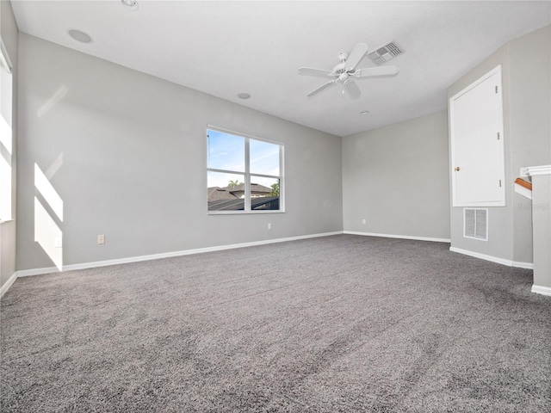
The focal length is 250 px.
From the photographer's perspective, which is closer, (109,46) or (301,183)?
(109,46)

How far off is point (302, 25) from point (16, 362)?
11.5 ft

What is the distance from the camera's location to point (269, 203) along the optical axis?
5445 millimetres

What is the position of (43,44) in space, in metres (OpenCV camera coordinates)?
(-2.74, -1.92, 2.95)

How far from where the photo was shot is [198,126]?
423cm

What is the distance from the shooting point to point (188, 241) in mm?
4062

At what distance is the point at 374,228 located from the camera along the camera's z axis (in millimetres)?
6434

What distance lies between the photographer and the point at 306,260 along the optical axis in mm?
3498

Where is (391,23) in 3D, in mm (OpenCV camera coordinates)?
(1268, -2003, 2734)

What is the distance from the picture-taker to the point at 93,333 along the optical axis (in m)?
1.47

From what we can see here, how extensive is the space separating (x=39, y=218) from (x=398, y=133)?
676cm

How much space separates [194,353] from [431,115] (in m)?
6.28

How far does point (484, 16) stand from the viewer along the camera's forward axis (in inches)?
104

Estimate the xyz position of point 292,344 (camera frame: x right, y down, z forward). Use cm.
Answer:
(9, 74, 133)

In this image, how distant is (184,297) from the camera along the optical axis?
2.08 metres

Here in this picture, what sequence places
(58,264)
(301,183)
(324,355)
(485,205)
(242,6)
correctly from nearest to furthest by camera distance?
(324,355) < (242,6) < (58,264) < (485,205) < (301,183)

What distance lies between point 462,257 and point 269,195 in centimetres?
355

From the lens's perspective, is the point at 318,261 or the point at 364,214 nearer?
the point at 318,261

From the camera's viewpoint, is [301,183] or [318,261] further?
[301,183]

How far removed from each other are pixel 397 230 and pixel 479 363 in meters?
5.29

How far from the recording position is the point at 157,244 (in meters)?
3.74

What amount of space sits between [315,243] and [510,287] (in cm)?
317

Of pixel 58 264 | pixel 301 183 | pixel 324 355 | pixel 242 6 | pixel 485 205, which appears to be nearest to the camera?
pixel 324 355
